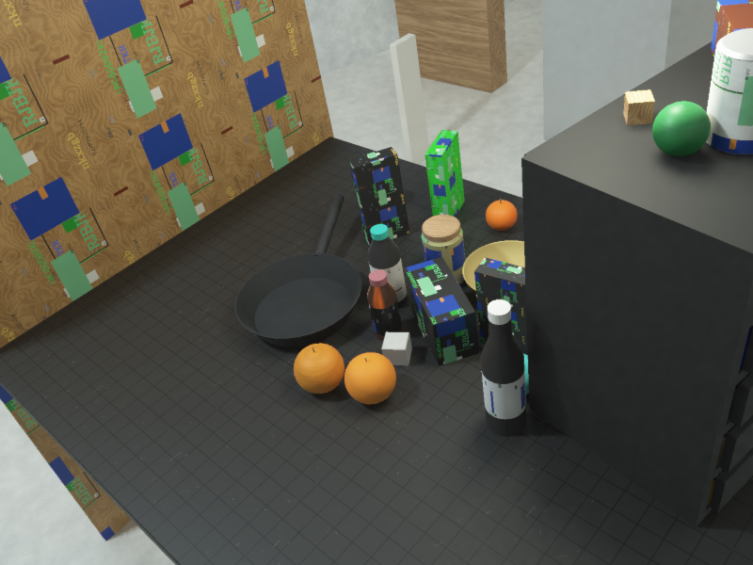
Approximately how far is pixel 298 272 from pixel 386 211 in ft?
0.702

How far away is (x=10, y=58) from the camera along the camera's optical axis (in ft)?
4.057

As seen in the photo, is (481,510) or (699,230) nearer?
(699,230)

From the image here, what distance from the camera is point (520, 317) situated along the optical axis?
43.85 inches

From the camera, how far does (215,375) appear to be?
1249 mm

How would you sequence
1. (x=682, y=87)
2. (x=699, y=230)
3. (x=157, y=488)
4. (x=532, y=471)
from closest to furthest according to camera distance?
(x=699, y=230) < (x=682, y=87) < (x=532, y=471) < (x=157, y=488)

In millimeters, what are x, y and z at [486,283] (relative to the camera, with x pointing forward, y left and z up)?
(1110, -171, -2)

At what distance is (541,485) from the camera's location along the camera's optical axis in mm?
981

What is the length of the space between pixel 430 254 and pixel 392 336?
0.180m

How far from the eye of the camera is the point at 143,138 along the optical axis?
1476 millimetres

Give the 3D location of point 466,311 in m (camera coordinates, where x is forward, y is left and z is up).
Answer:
(1.133, -0.143, -0.046)

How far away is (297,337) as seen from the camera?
1226mm

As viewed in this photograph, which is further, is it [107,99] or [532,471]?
[107,99]

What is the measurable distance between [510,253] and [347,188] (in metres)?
0.478

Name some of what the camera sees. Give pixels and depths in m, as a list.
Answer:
- bottle (503, 374): 0.967 m

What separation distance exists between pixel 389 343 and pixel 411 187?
0.539 meters

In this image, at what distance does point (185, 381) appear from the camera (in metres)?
1.248

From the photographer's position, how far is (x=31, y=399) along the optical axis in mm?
1275
